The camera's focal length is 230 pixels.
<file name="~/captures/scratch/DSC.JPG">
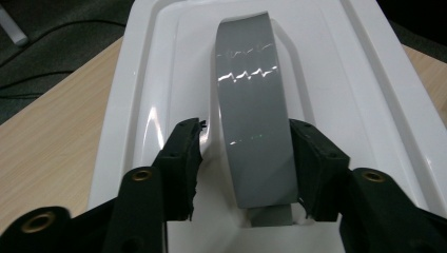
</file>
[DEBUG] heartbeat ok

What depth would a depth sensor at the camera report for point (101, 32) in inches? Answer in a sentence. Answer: The camera is separated from point (101, 32) by 51.5 inches.
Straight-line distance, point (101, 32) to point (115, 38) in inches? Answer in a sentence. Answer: Measured in 3D, the distance from point (101, 32) to point (115, 38) is 4.4 inches.
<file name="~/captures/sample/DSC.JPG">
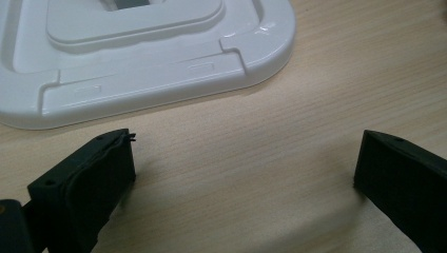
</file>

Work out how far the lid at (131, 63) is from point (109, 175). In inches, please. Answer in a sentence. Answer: Taking depth into account, the lid at (131, 63) and point (109, 175) are 2.6 inches apart.
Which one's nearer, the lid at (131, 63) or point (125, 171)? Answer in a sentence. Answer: From the camera's viewpoint, the closer of the lid at (131, 63) and point (125, 171) is point (125, 171).
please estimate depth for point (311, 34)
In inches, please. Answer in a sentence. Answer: The depth of point (311, 34) is 5.3 inches.
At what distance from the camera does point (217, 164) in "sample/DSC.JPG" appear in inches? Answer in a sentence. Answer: The distance from the camera to point (217, 164) in "sample/DSC.JPG" is 4.0 inches.
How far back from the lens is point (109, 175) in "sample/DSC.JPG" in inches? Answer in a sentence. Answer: Point (109, 175) in "sample/DSC.JPG" appears at a camera distance of 2.8 inches.
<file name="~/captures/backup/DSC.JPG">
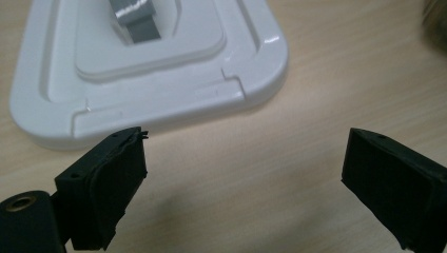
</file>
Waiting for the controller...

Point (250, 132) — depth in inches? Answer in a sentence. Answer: The camera sees point (250, 132) at a depth of 5.1 inches.
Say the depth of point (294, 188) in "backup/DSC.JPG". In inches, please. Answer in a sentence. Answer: The z-distance from the camera to point (294, 188) in "backup/DSC.JPG" is 4.5 inches.
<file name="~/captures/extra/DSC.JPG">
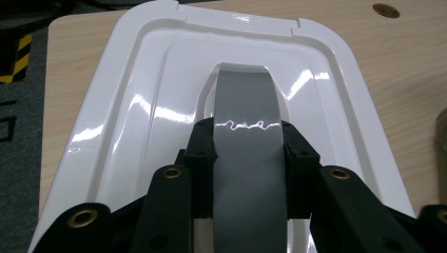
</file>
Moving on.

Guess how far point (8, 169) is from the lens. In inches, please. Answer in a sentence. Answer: The distance from the camera to point (8, 169) is 30.6 inches.
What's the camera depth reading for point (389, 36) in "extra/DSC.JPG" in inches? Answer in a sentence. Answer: Point (389, 36) in "extra/DSC.JPG" appears at a camera distance of 14.7 inches.
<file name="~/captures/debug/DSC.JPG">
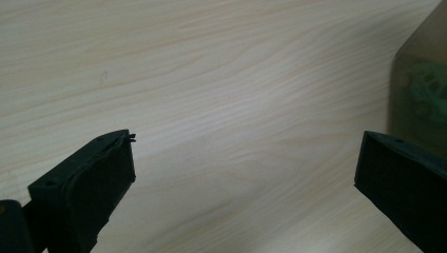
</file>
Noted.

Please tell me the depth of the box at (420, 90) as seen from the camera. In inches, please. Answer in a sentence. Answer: The z-distance from the camera to the box at (420, 90) is 8.8 inches.
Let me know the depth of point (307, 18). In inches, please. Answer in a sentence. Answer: The picture puts point (307, 18) at a depth of 11.3 inches.
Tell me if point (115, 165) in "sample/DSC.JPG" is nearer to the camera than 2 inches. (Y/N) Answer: N.
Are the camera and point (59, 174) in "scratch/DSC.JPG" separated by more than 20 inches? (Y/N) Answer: N.
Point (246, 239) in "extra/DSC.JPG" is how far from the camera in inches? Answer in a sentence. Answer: Point (246, 239) in "extra/DSC.JPG" lies at roughly 2.9 inches from the camera.
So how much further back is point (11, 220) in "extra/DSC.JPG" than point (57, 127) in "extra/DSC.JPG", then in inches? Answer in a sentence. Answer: Taking point (57, 127) in "extra/DSC.JPG" as the reference, point (11, 220) in "extra/DSC.JPG" is farther away by 18.7 inches.
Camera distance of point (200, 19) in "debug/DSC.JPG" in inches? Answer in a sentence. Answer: The distance between the lens and point (200, 19) in "debug/DSC.JPG" is 10.5 inches.
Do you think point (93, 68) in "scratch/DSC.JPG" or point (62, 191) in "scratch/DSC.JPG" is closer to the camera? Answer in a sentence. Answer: Measured from the camera, the closer of point (93, 68) in "scratch/DSC.JPG" and point (62, 191) in "scratch/DSC.JPG" is point (62, 191) in "scratch/DSC.JPG".
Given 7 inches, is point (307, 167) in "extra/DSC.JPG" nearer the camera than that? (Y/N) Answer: Y.
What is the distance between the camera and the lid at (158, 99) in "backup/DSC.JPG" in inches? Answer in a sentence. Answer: The lid at (158, 99) in "backup/DSC.JPG" sits 5.2 inches from the camera.
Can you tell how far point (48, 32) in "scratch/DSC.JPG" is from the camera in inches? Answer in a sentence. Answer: Point (48, 32) in "scratch/DSC.JPG" appears at a camera distance of 52.5 inches.
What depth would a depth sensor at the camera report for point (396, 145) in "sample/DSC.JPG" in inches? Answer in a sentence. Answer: From where the picture was taken, point (396, 145) in "sample/DSC.JPG" is about 2.7 inches away.
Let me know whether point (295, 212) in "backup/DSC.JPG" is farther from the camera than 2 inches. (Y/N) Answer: Y.
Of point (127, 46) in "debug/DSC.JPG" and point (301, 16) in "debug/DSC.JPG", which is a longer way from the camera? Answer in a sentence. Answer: Out of point (127, 46) in "debug/DSC.JPG" and point (301, 16) in "debug/DSC.JPG", the one further from the camera is point (301, 16) in "debug/DSC.JPG".
